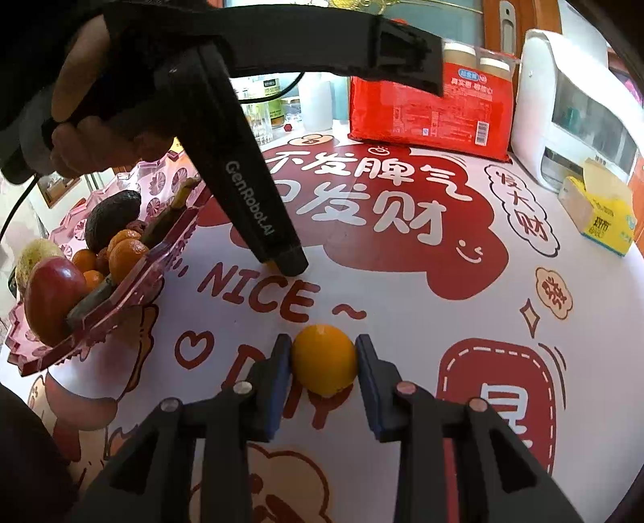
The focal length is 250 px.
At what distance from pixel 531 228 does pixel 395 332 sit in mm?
219

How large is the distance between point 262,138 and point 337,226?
0.991 feet

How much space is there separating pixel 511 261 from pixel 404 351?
0.138m

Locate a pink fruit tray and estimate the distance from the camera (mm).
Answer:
(121, 306), 85 mm

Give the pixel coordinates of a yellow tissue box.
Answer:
[600,217]

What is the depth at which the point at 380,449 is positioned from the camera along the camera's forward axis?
98 mm

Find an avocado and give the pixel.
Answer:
[111,217]

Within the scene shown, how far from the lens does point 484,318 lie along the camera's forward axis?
0.140m

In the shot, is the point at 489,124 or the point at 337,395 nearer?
the point at 337,395

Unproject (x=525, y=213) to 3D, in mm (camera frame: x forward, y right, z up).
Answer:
(217, 246, 78)

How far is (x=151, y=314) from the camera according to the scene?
160mm

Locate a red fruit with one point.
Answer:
(52, 298)

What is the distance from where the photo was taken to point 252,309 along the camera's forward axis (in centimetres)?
15.9

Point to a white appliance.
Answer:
[576, 113]

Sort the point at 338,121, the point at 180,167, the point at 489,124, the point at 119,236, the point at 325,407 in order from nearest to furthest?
1. the point at 325,407
2. the point at 119,236
3. the point at 180,167
4. the point at 489,124
5. the point at 338,121

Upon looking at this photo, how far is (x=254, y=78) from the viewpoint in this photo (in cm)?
37.8

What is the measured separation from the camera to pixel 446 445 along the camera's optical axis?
0.094 meters

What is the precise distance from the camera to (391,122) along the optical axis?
1.021ft

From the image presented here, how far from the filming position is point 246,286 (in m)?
0.172

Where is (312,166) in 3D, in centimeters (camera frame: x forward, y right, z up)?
(29.9, -1.4, 14.5)

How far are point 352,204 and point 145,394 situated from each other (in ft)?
0.777

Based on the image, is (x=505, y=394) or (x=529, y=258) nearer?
(x=505, y=394)
